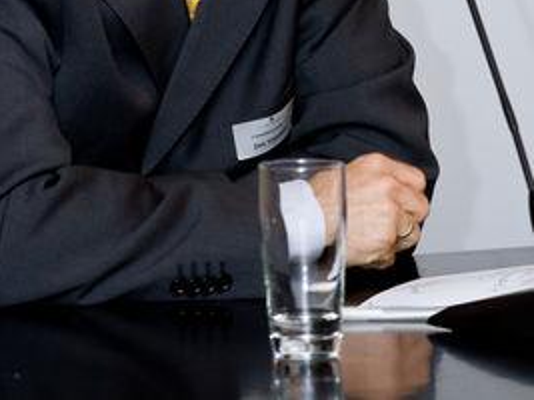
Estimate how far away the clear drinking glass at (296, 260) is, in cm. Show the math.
Edge pixels: (300, 158), (308, 362)
Real size ≈ 12.4 cm
Apparent size = √((308 - 300)² + (362 - 158)²) = 204 px
Focal length ≈ 6010 px
Distance = focal length · real size / apparent size = 6010 · 12.4 / 204 = 365.3 cm
